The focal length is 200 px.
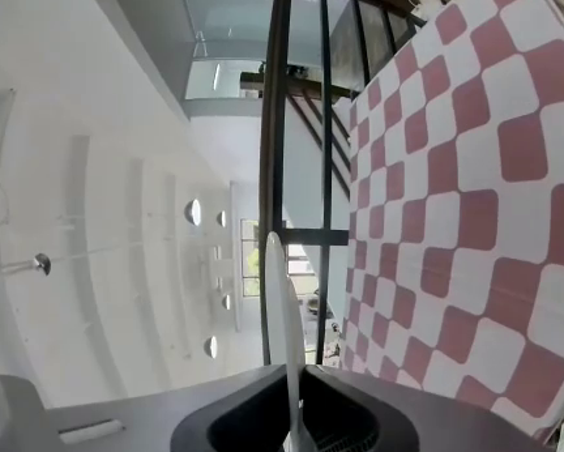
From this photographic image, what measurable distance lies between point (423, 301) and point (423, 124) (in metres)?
0.328

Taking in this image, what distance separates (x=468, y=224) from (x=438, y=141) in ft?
0.504

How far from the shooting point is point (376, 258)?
45.1 cm

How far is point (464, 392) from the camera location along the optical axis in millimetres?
153

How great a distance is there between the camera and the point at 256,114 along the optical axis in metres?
3.137

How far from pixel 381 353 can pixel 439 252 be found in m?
0.288

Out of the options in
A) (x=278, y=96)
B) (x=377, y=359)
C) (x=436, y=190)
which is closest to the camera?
(x=436, y=190)

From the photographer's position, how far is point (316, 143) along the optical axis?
2252mm

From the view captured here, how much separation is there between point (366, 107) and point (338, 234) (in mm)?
414

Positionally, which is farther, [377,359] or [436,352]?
[377,359]

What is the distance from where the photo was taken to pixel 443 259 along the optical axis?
0.256m

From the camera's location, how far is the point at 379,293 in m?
0.424

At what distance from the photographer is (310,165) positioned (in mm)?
2235

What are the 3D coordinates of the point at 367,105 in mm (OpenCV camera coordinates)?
(232, -354, 509)

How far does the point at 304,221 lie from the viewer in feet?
7.062

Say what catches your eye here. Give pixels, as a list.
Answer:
- plate [280,306]

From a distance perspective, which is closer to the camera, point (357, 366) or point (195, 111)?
point (357, 366)

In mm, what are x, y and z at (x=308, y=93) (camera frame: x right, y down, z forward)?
(288, -1606, 2226)
